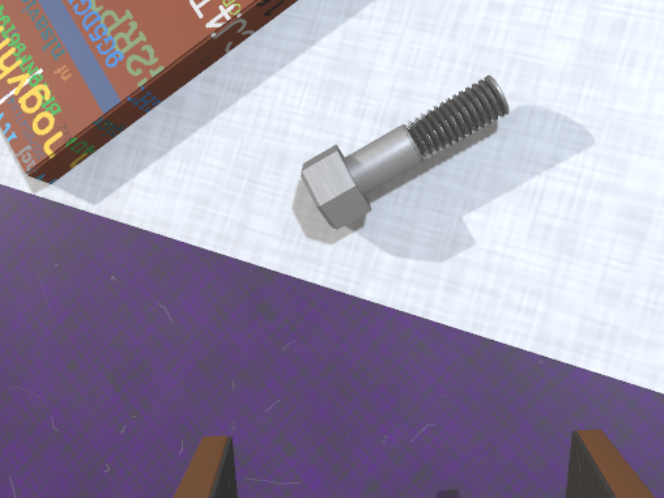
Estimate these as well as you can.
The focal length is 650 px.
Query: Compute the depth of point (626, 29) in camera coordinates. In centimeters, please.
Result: 23.4 cm
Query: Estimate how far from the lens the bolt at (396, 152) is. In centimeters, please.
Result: 22.7 cm
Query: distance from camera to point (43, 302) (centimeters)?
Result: 27.6 cm
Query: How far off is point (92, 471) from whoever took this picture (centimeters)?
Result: 26.0 cm
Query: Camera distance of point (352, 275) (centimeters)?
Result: 24.5 cm
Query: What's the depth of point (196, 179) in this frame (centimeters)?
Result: 26.6 cm
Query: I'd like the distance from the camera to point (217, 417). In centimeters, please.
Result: 25.0 cm
